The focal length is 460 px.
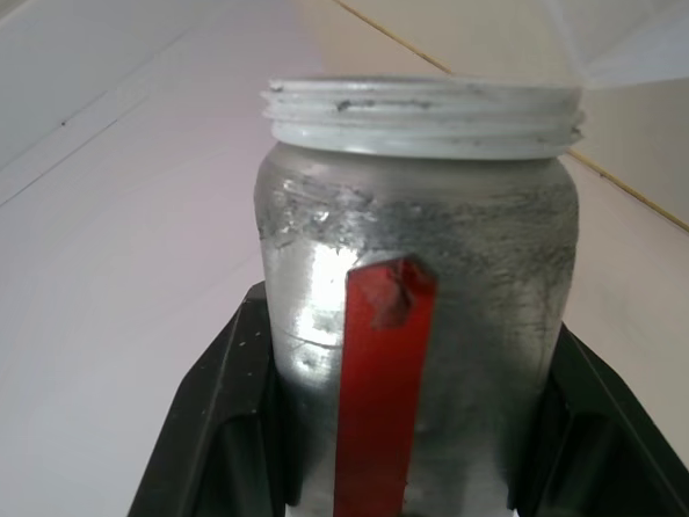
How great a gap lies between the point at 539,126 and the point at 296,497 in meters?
0.06

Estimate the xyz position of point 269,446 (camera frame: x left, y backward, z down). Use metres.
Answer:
(0.010, -0.062, 0.026)

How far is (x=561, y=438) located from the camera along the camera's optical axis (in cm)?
6.2

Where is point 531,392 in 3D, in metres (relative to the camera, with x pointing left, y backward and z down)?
(-0.026, -0.063, 0.019)

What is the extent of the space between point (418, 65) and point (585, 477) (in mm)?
369

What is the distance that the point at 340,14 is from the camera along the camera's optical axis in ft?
1.74

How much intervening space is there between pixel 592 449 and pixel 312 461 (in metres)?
0.04

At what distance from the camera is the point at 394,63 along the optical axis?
1.435ft

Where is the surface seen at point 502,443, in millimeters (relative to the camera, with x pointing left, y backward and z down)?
(-22, -63, 26)

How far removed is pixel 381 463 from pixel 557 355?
0.104ft

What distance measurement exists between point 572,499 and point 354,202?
5.2 centimetres

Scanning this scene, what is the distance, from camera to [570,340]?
7.3cm

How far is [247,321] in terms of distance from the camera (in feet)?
0.24

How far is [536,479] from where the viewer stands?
6.7 cm

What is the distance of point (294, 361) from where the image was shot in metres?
0.06

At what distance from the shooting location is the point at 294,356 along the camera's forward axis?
62mm

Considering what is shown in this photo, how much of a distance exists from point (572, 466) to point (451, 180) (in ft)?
0.14

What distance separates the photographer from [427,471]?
62 millimetres
